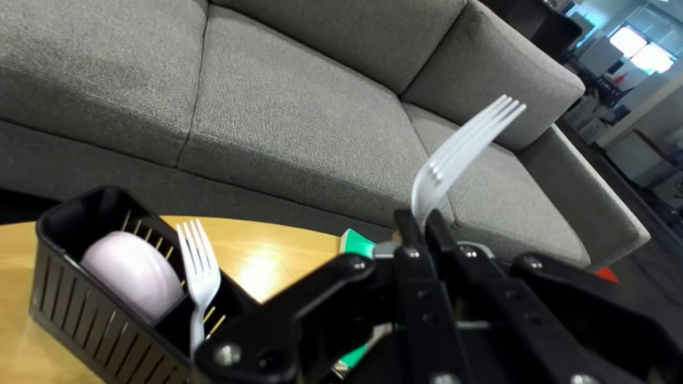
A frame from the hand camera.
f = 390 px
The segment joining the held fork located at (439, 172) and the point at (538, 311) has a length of 0.076 meters.
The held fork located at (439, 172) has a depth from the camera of 0.158 meters.
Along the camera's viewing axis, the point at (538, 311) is 0.092 meters out.
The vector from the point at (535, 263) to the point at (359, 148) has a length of 0.832 meters.
